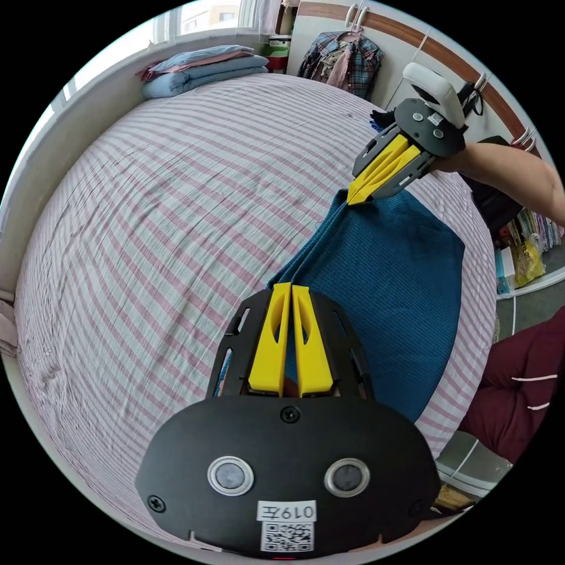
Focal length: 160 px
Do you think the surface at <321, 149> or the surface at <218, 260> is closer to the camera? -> The surface at <218, 260>.
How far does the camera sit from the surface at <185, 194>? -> 0.25 m.
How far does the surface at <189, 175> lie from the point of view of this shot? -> 0.26 m.
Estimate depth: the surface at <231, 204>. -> 0.26 m.
